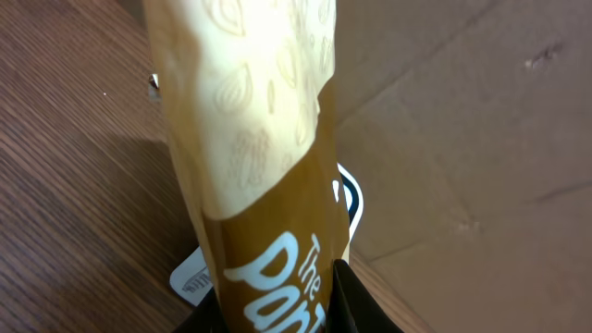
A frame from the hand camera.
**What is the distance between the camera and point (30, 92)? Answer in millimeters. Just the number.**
207

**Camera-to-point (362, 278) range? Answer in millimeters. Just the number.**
317

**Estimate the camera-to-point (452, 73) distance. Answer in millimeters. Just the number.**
219

